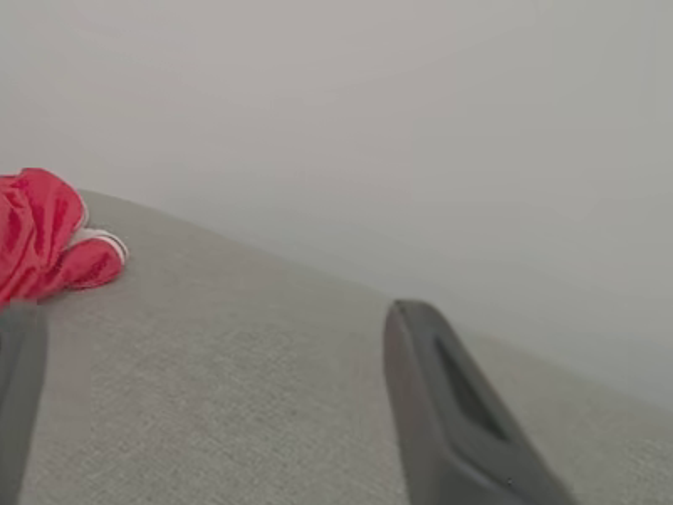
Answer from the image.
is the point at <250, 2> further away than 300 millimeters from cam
yes
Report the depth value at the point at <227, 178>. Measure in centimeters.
71.2 centimeters
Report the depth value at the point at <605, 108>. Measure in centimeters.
52.4 centimeters
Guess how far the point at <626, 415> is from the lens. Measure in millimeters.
420 millimeters
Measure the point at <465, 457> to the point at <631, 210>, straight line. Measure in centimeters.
48.6 centimeters
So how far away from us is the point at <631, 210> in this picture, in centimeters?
54.1 centimeters
